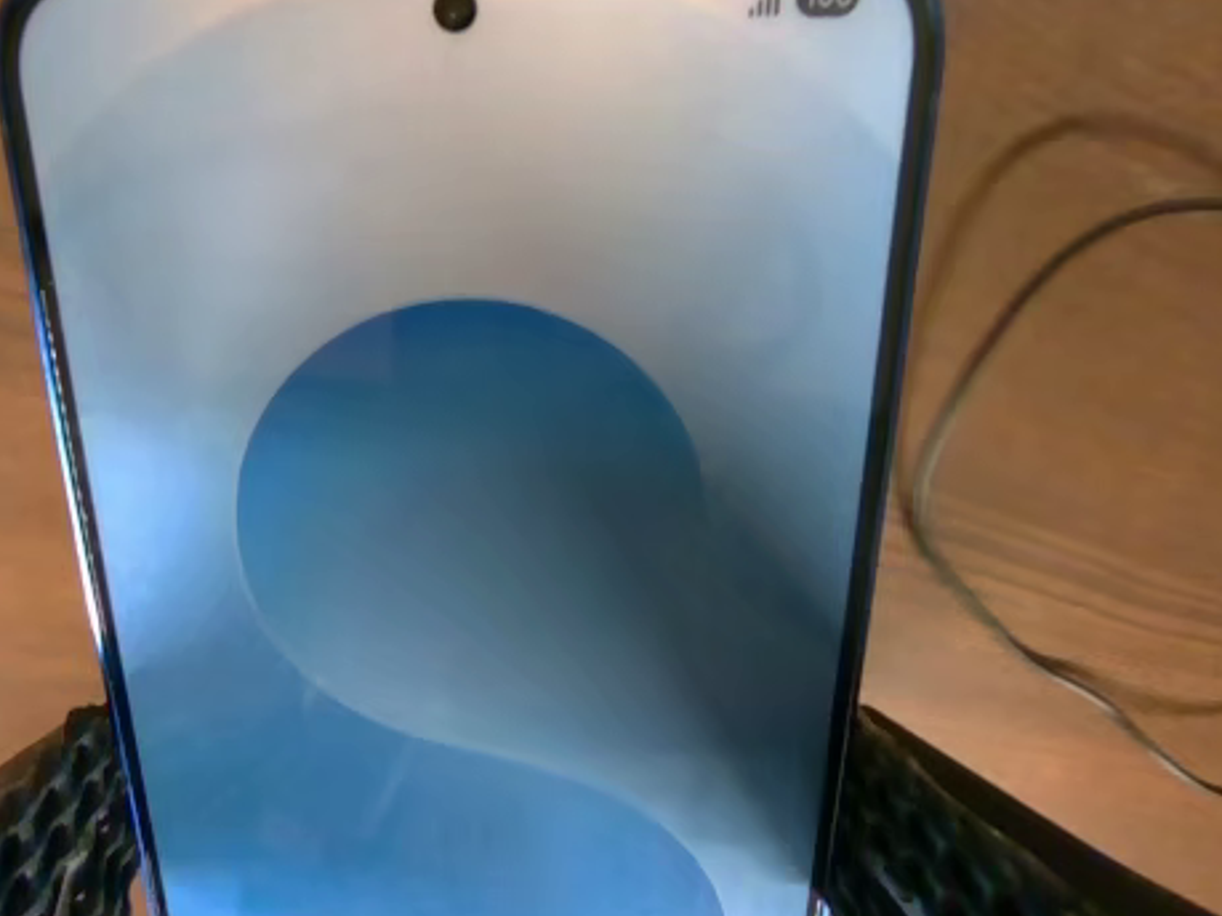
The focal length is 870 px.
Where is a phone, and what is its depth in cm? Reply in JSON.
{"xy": [472, 225], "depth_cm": 7.0}
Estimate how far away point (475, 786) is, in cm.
8.5
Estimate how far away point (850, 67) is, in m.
0.067
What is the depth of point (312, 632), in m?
0.080
